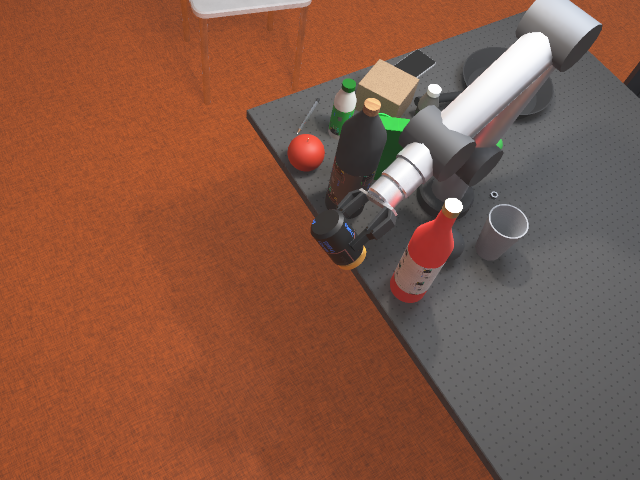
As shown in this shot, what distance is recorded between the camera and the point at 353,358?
1.972 m

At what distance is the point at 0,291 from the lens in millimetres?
1938

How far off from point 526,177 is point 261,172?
1150 millimetres

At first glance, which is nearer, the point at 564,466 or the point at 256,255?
the point at 564,466

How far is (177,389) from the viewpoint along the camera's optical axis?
6.064 ft

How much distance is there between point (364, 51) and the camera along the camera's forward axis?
273.4 cm

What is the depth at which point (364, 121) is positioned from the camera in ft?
3.513

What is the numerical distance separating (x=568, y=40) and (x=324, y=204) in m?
0.574

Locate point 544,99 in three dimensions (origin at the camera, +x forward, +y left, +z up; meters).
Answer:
(1.531, -0.578, 0.362)

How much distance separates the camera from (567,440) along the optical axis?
1108 mm

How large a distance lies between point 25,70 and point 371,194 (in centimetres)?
195.9

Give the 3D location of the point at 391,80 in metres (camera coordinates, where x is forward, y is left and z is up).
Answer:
(1.416, -0.170, 0.380)

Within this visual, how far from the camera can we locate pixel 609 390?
1.169 m

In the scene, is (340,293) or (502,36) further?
(340,293)

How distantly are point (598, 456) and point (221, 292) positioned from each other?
1.283 metres

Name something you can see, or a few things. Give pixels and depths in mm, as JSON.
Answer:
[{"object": "cup", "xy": [506, 225], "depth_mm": 1267}]

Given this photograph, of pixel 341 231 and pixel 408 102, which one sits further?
pixel 408 102

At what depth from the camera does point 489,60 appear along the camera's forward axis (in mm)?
1595
